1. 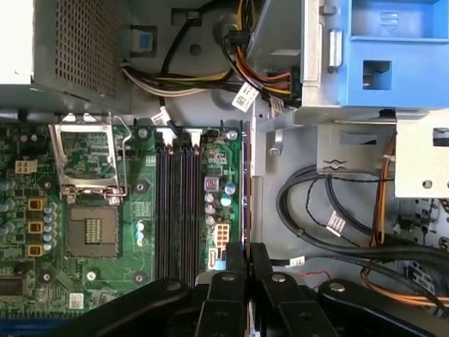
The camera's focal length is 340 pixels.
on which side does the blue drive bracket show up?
Right.

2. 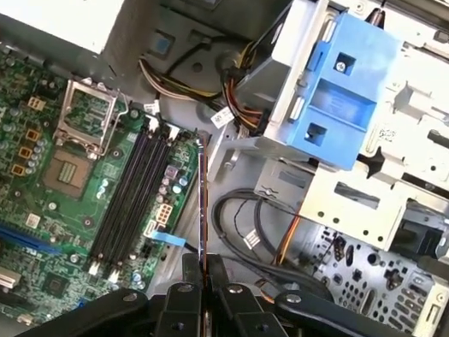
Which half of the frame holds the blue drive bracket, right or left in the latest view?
Right.

